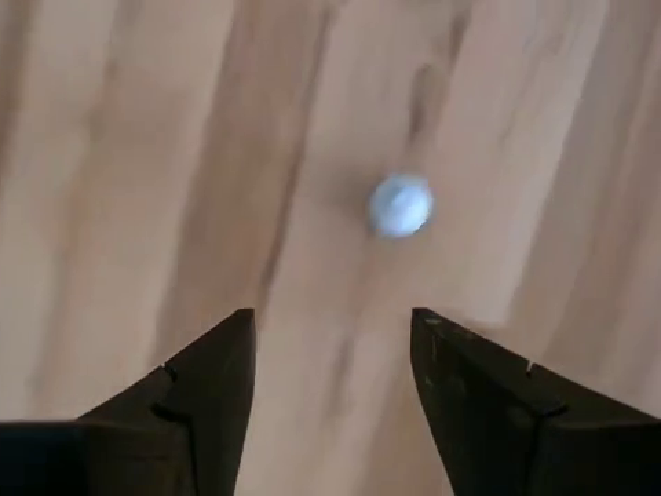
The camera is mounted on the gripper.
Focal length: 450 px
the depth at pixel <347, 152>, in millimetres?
Approximately 171 millimetres
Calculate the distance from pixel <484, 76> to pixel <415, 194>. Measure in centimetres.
Approximately 6.1 centimetres
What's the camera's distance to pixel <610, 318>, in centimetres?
Approximately 16.6 centimetres
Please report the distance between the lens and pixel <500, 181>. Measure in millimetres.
Approximately 167 millimetres
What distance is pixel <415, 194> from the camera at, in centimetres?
Approximately 13.9 centimetres
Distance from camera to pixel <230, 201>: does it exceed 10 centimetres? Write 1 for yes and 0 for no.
1
